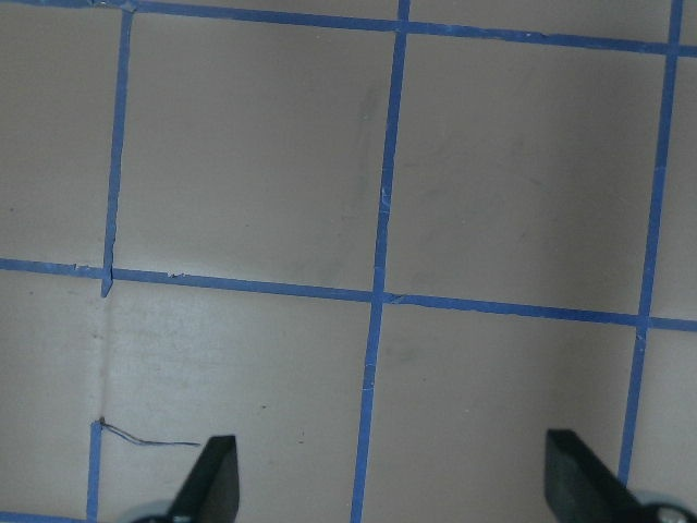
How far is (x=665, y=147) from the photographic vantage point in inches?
17.44

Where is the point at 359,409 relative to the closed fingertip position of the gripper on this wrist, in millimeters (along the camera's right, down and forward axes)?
(-3, 77, 302)

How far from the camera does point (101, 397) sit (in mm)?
467

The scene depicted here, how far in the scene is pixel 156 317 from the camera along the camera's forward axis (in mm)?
462

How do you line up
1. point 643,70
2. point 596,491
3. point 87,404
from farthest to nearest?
1. point 87,404
2. point 643,70
3. point 596,491

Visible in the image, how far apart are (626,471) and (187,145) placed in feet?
1.625

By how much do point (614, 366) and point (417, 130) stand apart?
0.906 ft

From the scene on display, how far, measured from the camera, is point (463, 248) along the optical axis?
452 mm

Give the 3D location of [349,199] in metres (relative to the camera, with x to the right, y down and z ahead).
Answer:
(-0.002, -0.055, 0.452)

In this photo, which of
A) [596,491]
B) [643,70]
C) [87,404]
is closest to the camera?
[596,491]

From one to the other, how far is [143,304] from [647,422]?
470 millimetres

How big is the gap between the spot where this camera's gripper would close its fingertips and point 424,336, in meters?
0.302

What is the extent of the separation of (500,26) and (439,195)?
0.155 m

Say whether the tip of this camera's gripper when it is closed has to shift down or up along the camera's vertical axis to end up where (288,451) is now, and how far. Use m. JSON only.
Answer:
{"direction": "down", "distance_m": 0.117}

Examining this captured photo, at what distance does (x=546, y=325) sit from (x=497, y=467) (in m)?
0.138

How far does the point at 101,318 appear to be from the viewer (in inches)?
18.22

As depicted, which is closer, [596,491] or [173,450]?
[596,491]

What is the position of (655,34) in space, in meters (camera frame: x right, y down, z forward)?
(0.265, -0.198, 0.438)

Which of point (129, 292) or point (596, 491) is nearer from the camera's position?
point (596, 491)

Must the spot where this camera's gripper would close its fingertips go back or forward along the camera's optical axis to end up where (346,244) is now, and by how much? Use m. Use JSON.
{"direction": "forward", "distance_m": 0.294}

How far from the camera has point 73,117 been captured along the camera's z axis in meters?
0.453

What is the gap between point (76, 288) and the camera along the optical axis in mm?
462

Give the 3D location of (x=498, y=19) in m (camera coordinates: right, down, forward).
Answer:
(0.128, -0.211, 0.440)

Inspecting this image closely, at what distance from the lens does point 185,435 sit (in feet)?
1.534

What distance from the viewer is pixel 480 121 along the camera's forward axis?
44.5 cm

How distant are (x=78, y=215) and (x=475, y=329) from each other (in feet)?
1.222

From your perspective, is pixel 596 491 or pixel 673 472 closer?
pixel 596 491
